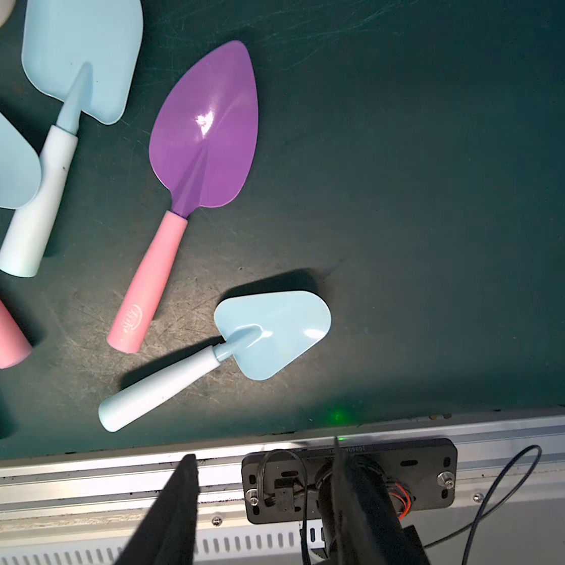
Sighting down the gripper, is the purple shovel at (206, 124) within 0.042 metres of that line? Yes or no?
No.
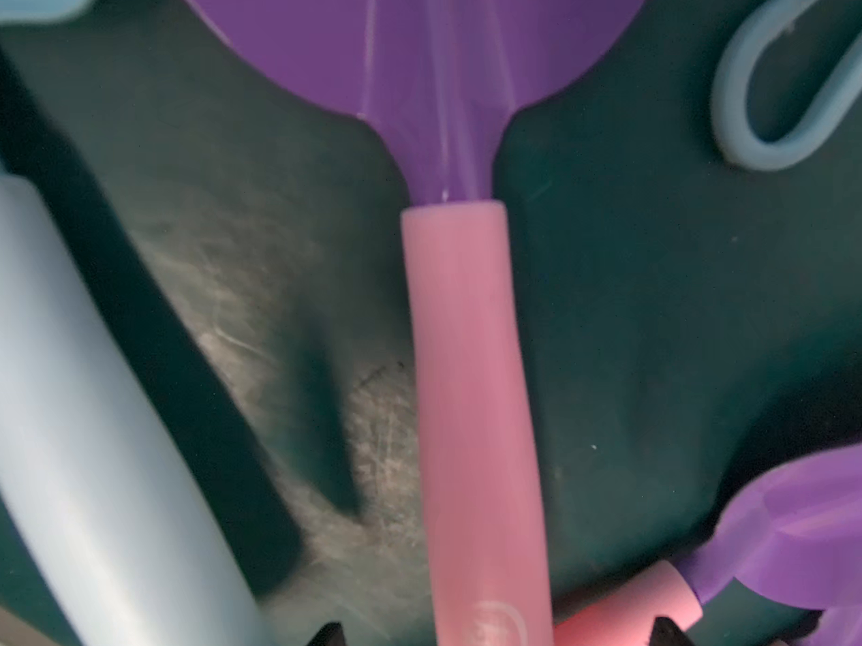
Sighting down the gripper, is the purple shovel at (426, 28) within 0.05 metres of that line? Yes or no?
No.
